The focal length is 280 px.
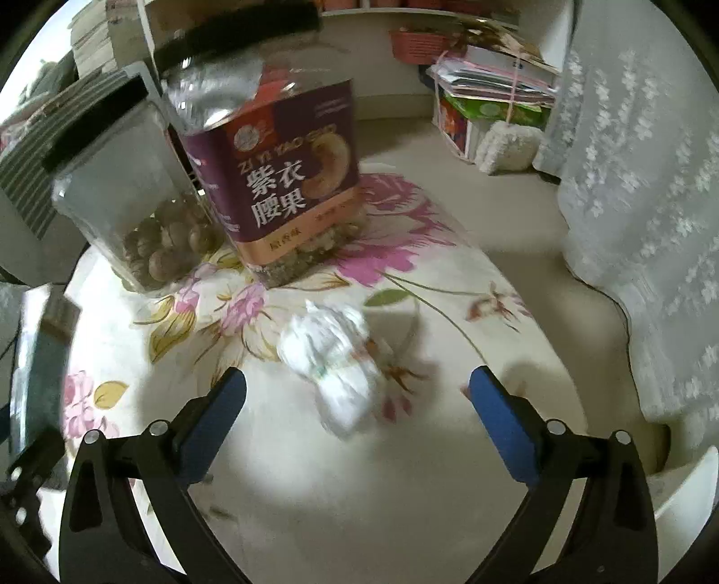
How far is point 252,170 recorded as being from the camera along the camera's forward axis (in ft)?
0.383

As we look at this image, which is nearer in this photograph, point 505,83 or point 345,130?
point 345,130

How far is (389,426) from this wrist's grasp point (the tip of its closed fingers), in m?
0.036

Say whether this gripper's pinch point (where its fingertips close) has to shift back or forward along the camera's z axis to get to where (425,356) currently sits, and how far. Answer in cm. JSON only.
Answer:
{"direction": "forward", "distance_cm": 2.1}

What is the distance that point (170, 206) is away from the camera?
0.638 feet

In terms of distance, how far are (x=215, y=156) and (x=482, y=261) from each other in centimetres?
19.1

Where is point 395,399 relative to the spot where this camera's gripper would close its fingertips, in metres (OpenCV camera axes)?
(0.018, 0.020, 0.010)

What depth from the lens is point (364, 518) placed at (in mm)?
105

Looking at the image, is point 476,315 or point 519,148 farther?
point 519,148

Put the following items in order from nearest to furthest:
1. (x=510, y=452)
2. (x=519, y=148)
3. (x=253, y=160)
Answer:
(x=510, y=452)
(x=253, y=160)
(x=519, y=148)

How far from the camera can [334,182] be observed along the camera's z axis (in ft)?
0.515

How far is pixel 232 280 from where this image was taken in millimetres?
189

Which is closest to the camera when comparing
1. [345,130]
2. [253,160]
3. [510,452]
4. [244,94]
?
[510,452]

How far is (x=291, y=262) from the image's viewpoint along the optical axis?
177 millimetres

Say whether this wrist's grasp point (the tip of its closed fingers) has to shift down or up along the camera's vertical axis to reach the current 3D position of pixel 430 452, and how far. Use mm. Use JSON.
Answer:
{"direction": "down", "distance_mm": 45}

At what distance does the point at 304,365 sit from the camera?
12.0cm

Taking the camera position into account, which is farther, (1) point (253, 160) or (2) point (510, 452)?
(1) point (253, 160)

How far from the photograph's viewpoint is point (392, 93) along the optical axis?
0.830m

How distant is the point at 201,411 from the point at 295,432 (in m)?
0.068

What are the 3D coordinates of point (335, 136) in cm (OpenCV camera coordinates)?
(-1.3, -8.5, 13.3)

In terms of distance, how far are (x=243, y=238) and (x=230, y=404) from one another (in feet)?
0.306

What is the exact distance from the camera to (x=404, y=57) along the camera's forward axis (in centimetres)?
62.4

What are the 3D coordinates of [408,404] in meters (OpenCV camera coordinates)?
(0.026, 0.059, 0.137)

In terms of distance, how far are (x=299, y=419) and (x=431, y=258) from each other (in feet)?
0.439

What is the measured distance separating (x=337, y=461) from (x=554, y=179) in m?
0.921

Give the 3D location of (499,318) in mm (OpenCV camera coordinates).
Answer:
(90, 16, 162)

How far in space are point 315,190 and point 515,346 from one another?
0.152m
